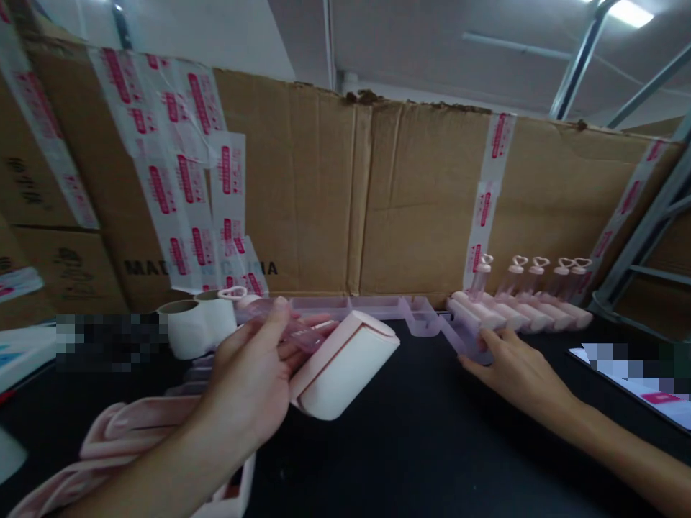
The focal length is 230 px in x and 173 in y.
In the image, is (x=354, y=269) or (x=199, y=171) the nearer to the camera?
(x=199, y=171)

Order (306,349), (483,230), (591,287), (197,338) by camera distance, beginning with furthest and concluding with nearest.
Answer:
1. (591,287)
2. (483,230)
3. (197,338)
4. (306,349)

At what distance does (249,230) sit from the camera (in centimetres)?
42.2

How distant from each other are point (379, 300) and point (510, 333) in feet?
0.832

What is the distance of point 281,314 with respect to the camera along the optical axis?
0.229 metres

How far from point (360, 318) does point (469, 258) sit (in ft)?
1.192

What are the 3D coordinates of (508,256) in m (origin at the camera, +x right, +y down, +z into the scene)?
(0.359, -0.009, 0.467)

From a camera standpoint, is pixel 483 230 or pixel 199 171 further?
pixel 483 230

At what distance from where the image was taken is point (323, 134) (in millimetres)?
360

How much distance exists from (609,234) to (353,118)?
0.641m

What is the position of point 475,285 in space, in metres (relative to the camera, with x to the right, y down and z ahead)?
(0.260, 0.071, 0.433)

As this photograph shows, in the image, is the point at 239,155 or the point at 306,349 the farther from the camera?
the point at 239,155

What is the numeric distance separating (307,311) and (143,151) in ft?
1.343

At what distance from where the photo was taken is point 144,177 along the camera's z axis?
384 millimetres

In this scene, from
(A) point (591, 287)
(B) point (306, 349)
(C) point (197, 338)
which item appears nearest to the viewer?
(B) point (306, 349)

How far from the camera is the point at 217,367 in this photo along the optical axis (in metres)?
0.199

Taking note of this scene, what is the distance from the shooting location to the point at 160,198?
39.7cm

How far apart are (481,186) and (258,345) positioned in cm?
46.6

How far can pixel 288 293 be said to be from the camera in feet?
1.569

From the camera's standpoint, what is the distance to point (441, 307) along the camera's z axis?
518 millimetres

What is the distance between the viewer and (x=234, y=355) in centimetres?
20.3

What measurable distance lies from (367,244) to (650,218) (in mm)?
640

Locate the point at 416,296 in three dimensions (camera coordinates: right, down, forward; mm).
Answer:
(156, 110, 495)
